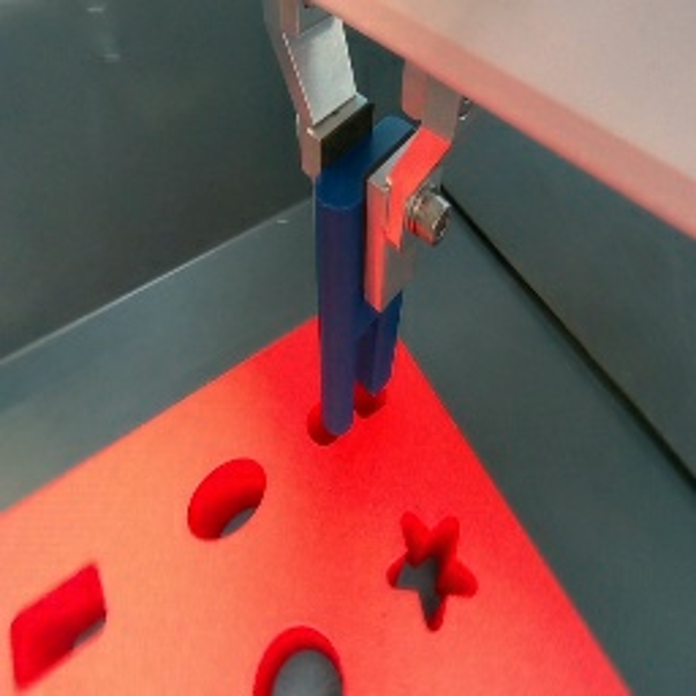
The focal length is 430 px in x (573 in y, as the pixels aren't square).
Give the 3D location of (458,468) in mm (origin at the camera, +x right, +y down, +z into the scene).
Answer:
(56, 43, 202)

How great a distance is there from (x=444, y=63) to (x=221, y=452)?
0.17 meters

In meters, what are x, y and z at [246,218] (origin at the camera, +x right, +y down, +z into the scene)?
(-0.075, -0.077, 0.339)

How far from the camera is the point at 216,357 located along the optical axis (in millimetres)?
289

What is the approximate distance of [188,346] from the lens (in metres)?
0.29

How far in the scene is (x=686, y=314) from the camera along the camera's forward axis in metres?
0.25

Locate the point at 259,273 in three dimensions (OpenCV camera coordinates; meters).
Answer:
(-0.061, -0.043, 0.323)

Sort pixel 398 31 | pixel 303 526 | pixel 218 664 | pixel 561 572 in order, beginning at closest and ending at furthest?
1. pixel 398 31
2. pixel 218 664
3. pixel 303 526
4. pixel 561 572

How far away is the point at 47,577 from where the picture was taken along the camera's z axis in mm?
180

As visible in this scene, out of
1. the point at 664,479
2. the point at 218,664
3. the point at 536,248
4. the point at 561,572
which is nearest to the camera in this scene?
the point at 218,664

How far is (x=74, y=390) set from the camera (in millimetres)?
277

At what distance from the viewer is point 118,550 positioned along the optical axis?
0.18 metres

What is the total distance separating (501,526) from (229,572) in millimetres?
121

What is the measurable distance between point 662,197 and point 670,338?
0.24 m

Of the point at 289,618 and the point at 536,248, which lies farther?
the point at 536,248

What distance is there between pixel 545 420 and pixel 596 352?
0.167 ft

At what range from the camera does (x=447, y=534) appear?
0.20m

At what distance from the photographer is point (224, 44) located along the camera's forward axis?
0.912ft

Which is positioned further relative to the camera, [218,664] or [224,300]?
[224,300]

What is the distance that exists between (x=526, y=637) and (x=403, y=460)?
0.07m

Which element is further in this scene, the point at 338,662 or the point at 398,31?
the point at 338,662

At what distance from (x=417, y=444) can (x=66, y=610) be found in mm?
169

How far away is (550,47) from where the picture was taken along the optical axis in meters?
0.06
